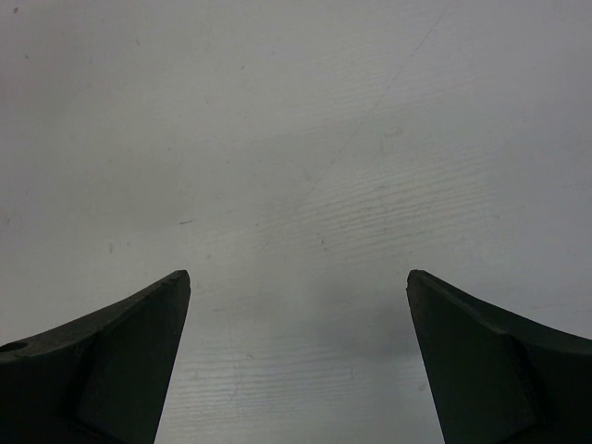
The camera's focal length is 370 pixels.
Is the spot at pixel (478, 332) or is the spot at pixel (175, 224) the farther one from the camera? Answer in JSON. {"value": "spot at pixel (175, 224)"}
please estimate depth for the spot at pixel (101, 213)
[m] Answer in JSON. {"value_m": 0.264}
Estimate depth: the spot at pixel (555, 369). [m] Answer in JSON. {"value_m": 0.064}
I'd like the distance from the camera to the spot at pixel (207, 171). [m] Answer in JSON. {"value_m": 0.246}
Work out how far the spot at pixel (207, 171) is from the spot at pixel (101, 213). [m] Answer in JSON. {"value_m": 0.089}
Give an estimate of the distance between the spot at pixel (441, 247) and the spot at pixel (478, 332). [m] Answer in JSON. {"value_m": 0.121}
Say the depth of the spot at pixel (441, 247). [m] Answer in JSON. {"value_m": 0.205}
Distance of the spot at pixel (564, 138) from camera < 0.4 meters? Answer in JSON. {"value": true}
